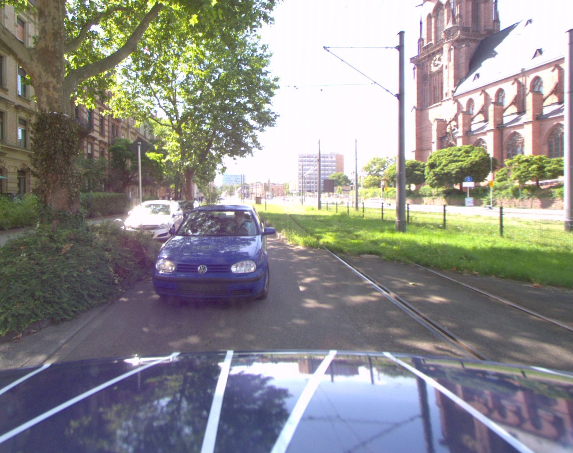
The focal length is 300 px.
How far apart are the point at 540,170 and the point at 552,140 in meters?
17.8

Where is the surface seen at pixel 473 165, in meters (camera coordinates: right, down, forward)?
(22.13, -7.74, 41.86)

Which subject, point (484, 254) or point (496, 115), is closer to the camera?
point (484, 254)

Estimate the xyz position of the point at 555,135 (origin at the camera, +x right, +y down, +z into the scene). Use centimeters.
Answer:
(3487, -1246, 4731)

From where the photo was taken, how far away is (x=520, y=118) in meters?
52.1

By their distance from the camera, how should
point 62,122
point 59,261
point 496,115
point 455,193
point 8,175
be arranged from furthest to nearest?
1. point 496,115
2. point 455,193
3. point 8,175
4. point 62,122
5. point 59,261

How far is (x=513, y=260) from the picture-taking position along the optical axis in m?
8.40

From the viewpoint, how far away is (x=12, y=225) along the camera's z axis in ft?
36.6

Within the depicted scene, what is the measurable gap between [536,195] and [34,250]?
42.1m

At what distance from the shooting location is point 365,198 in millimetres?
65145

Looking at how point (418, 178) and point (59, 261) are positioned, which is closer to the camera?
point (59, 261)

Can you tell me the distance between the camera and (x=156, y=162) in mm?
26707

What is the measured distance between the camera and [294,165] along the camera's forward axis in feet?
180

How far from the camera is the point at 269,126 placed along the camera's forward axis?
22841 millimetres

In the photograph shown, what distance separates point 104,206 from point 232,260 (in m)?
19.5

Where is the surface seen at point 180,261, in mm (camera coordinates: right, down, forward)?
(-1556, 503, 4219)

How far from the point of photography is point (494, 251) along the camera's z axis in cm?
950

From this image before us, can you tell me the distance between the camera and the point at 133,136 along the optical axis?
42.5 m

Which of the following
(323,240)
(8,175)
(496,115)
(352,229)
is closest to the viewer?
(323,240)

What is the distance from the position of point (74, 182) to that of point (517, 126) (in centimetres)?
6037

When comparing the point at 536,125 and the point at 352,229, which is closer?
the point at 352,229

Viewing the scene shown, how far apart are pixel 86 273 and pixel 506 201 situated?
43.6 m

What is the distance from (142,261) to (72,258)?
1.69 meters
